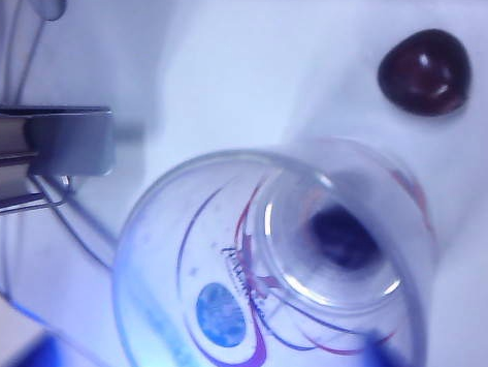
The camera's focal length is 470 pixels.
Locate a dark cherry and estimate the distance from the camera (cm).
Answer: <344, 238>, 19 centimeters
